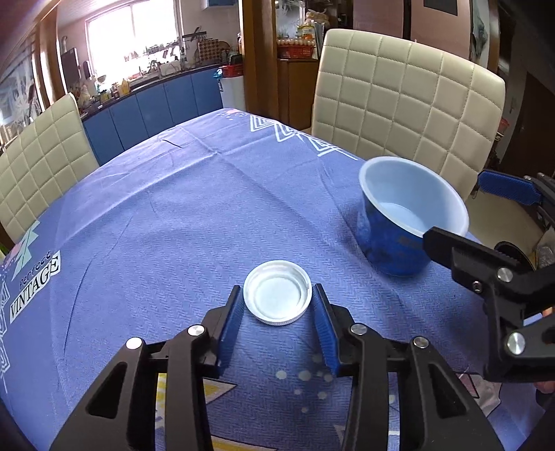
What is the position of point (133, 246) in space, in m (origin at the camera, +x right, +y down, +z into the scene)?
(-0.131, 0.009, 0.161)

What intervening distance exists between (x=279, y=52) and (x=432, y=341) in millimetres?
1771

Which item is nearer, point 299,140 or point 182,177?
point 182,177

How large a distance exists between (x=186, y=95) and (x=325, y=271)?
2961 mm

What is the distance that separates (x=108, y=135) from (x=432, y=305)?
2.996 m

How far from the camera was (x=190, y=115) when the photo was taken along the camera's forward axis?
2.359m

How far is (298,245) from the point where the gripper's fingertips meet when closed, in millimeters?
41

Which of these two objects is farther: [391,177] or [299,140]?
[299,140]

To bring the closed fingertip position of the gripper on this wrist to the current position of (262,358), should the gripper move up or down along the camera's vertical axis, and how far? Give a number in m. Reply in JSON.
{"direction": "down", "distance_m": 0.035}

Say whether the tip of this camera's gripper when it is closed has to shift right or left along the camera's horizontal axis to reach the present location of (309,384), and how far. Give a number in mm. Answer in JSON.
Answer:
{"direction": "right", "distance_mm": 18}

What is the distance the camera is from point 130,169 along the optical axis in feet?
0.838

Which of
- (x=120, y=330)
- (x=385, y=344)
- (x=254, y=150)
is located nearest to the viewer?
(x=385, y=344)

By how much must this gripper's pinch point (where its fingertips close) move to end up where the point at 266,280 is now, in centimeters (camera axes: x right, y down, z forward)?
(-0.7, -0.7, 0.4)

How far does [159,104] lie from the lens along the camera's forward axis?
1978mm

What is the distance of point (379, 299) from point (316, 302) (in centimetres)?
5.0

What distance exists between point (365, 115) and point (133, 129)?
2.749 meters

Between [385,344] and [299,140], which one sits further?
[299,140]

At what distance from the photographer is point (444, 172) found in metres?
0.285

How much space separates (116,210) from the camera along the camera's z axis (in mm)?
195

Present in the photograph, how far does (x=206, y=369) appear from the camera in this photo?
0.205 ft

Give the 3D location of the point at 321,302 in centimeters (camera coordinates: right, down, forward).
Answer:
(2.2, 3.3, 10.1)

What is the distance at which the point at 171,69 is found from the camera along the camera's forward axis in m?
2.018

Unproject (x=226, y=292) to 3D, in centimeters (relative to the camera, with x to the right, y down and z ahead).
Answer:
(-3.3, 3.7, 13.3)

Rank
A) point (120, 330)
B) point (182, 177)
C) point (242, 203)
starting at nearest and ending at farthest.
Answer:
1. point (120, 330)
2. point (242, 203)
3. point (182, 177)

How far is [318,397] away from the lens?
91 millimetres

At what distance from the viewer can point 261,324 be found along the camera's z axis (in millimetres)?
120

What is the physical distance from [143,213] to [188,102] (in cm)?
284.5
